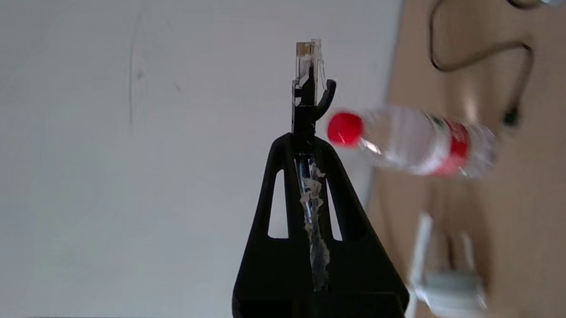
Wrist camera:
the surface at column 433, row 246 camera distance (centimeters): 43.6
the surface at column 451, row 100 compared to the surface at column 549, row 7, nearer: surface at column 549, row 7
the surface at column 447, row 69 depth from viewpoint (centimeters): 45.2
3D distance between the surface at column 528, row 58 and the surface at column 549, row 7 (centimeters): 5.5
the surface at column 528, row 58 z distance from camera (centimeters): 35.6
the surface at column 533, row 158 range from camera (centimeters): 33.7
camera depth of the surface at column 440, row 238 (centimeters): 42.6
